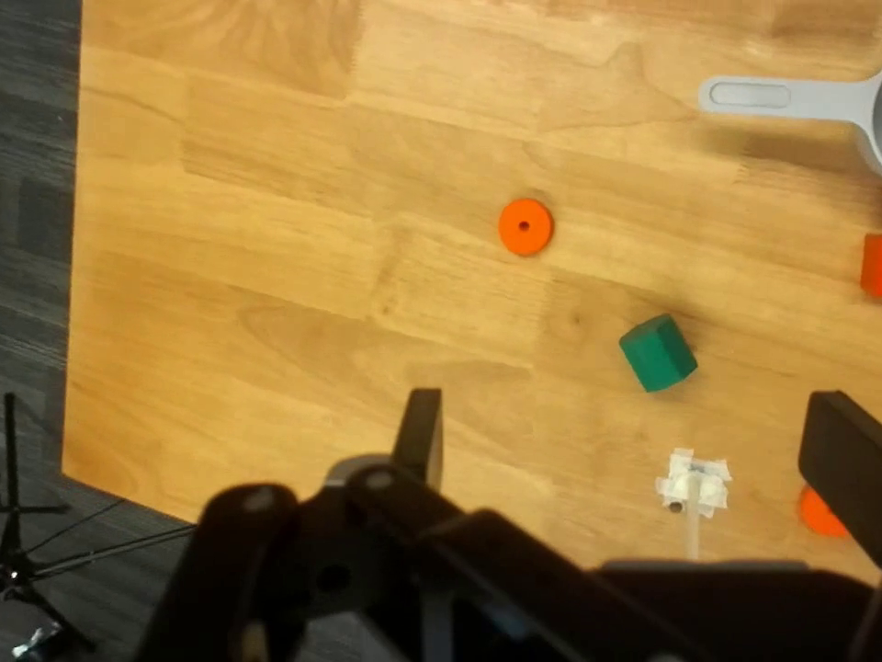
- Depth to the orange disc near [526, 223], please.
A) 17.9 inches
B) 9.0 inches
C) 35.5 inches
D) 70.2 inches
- A
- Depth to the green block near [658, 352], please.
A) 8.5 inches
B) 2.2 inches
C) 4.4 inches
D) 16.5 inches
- D
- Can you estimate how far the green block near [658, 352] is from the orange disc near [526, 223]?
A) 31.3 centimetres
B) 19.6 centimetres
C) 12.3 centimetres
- C
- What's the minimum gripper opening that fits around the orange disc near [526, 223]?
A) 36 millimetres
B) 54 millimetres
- A
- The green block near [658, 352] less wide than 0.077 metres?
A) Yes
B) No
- A
